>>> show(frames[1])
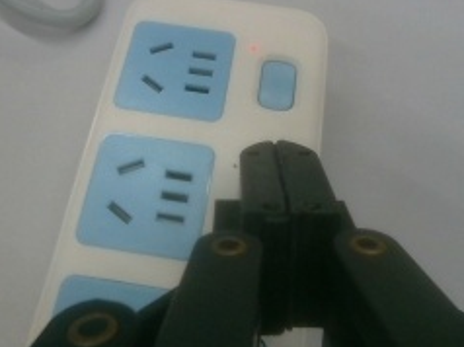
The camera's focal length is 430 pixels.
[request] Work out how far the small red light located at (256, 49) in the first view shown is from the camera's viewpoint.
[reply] roughly 0.142 metres
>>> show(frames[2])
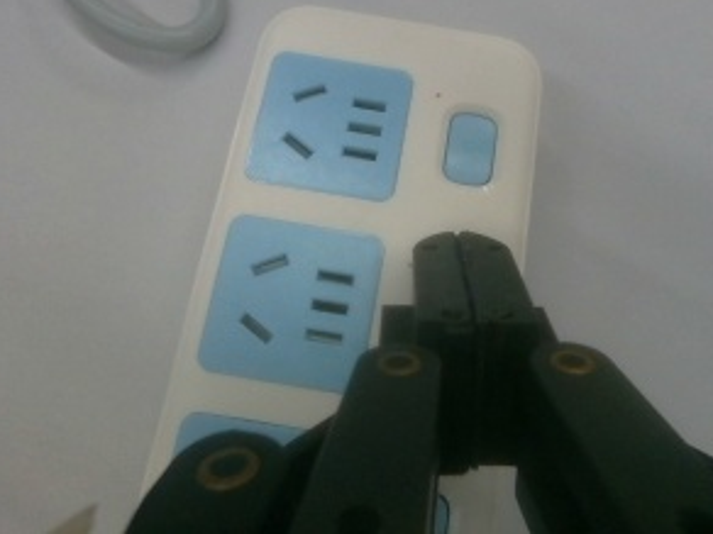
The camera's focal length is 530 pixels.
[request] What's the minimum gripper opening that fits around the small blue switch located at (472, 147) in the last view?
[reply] roughly 0.011 metres
